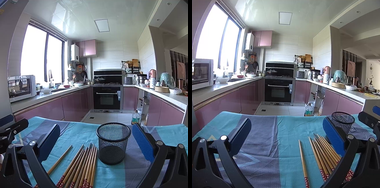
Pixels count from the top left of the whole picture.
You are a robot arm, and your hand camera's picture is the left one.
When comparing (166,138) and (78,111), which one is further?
(78,111)

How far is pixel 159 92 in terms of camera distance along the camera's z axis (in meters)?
0.86

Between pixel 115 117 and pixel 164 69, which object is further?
pixel 115 117

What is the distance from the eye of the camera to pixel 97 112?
8.270 ft

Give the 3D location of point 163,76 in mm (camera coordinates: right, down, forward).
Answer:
(1222, -332, 1214)

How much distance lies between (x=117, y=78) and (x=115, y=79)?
0.300 ft

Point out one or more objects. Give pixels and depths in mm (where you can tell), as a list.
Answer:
- chopsticks (80, 163): 186 mm
- upright mesh cup (113, 143)
- table (174, 133)

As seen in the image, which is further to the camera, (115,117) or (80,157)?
(115,117)

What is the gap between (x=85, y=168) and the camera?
167mm

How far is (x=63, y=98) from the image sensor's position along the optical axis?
1208 mm

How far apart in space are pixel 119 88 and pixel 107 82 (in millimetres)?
519

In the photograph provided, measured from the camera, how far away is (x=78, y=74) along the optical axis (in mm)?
2769

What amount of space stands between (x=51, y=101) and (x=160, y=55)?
6.741 feet

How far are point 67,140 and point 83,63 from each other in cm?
285.8

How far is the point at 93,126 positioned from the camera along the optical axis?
15.33 inches

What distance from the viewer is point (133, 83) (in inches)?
92.24

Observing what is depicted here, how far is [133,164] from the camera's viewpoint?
168 millimetres

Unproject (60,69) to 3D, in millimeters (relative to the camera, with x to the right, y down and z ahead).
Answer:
(-926, -685, 2249)
